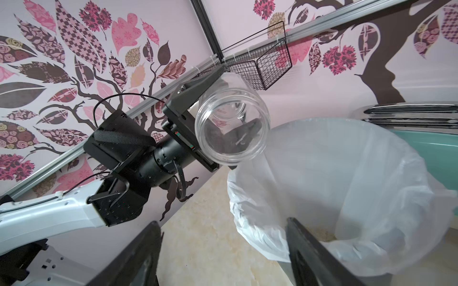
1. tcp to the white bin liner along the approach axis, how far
approx. 20.2 centimeters
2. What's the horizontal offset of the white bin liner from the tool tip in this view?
23.0 centimeters right
